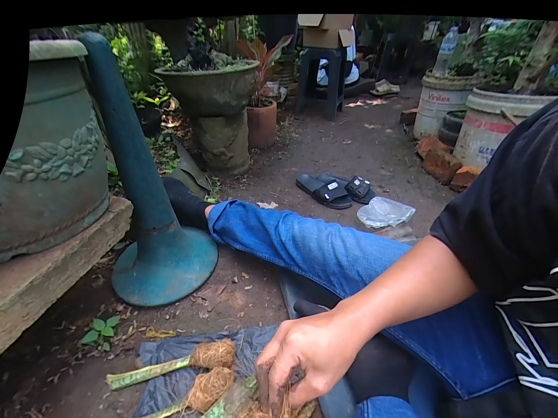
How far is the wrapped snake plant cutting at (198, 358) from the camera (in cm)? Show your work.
Opposite edges: (106, 377), (234, 351)
True span ≈ 26.4 cm
Span in the image = √((234 − 106)² + (377 − 351)²) = 131 px
Focal length ≈ 240 px
Distance from the camera = focal length × true span / span in the image = 240 × 26.4 / 131 = 48.4 cm
